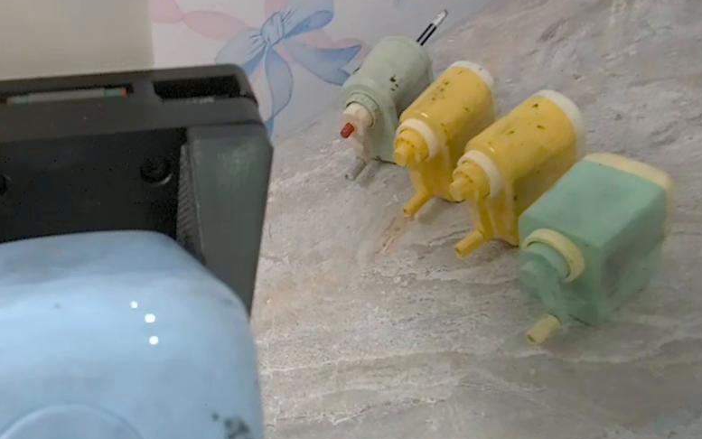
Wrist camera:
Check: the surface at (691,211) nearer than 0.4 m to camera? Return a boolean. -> false
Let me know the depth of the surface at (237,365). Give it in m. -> roughly 0.075 m
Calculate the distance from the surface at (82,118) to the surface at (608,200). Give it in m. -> roughly 0.372 m
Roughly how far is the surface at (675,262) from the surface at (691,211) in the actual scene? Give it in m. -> roughly 0.043 m
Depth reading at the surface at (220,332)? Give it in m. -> roughly 0.074 m
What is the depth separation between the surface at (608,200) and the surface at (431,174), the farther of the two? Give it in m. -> roughly 0.113 m
